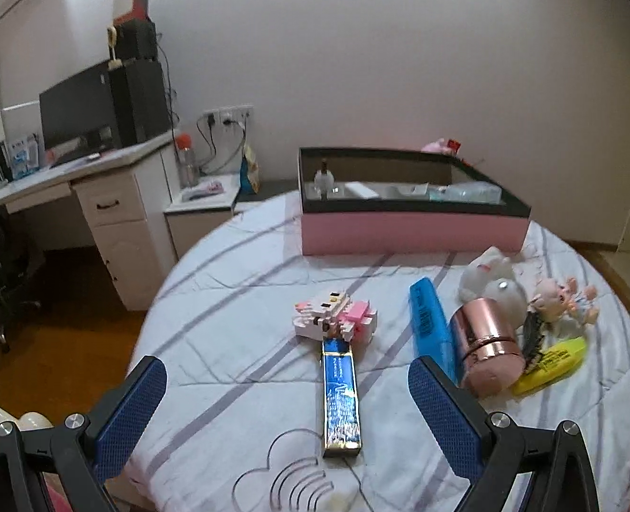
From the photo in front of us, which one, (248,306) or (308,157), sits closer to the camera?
(248,306)

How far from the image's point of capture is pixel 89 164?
78.4 cm

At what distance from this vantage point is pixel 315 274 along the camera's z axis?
0.260 metres

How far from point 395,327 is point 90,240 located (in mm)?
2108

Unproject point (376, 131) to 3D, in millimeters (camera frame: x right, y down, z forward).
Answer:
(309, -605, 1318)

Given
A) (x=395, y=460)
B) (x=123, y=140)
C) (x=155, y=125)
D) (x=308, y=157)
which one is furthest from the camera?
(x=155, y=125)

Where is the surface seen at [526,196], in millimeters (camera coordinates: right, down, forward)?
(1401, -406, 1523)

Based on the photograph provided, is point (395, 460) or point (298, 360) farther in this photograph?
point (298, 360)

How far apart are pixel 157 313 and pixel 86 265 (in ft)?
6.141

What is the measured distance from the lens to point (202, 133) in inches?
49.28

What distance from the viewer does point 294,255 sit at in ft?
0.939

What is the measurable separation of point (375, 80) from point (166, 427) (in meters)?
1.447

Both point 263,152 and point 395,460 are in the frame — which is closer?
point 395,460

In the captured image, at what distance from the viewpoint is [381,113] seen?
126.9cm

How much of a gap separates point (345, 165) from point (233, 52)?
1.070 metres

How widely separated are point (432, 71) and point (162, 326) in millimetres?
1529

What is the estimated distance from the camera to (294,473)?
116mm

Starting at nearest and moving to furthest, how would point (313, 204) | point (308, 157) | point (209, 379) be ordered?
point (209, 379)
point (313, 204)
point (308, 157)

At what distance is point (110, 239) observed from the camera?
3.124 ft

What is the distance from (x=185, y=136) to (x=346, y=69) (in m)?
0.801

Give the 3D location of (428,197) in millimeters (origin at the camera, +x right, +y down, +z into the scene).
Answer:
(124, -65, 299)

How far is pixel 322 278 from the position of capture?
25.7cm

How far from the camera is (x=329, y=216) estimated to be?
27.0 centimetres
